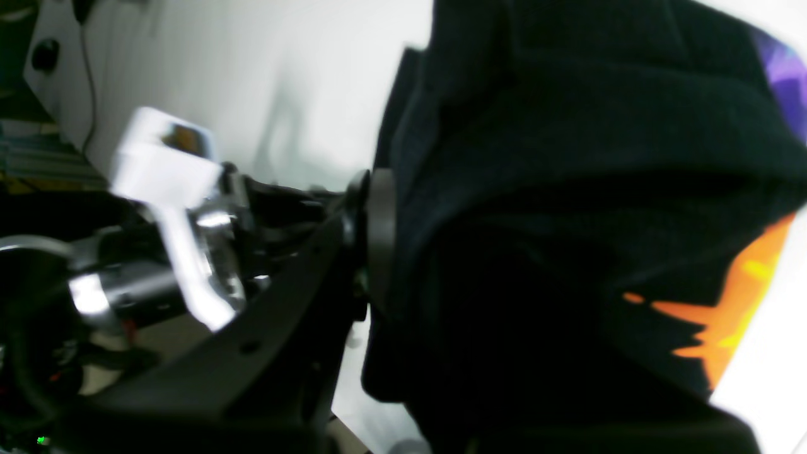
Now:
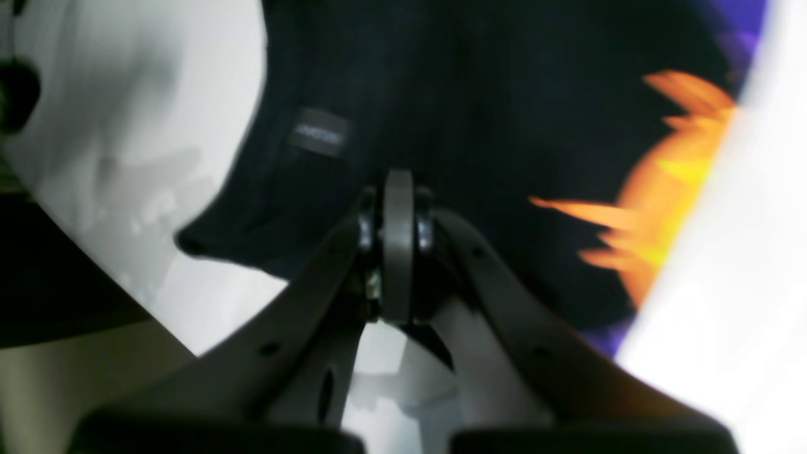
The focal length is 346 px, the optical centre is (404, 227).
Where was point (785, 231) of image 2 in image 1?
out of view
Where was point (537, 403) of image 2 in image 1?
on the gripper
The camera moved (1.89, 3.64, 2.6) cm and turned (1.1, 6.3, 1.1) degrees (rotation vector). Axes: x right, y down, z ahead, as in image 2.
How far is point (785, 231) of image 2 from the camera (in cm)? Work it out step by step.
Match in image 1: out of view, so can't triangulate
Depth ≈ 13.7 cm
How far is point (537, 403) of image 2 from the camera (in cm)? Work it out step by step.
Match in image 1: it moves with the camera, so can't triangulate
Depth ≈ 4.9 cm
